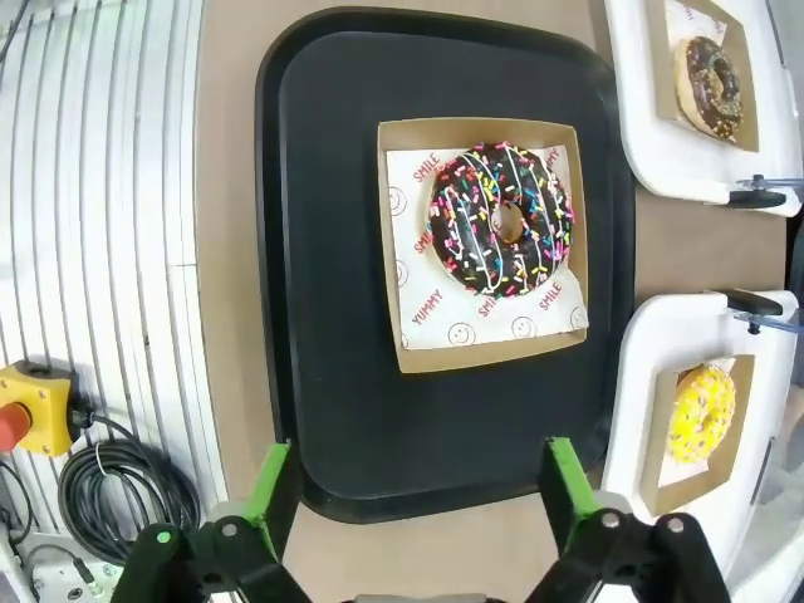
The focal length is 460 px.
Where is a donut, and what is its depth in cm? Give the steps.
Position in the image: (500, 210)
Edge pixels: (455, 159), (543, 280)
Span in pixels = √((543 − 455)² + (280 − 159)²) = 150 px
Real span ≈ 9.1 cm
Distance = focal length × real span ÷ span in pixels = 460 × 9.1 ÷ 150 = 27.9 cm
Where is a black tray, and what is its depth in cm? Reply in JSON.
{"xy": [395, 445], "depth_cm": 28.3}
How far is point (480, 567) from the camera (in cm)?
30.7
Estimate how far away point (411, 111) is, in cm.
25.1
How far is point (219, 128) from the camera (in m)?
0.244
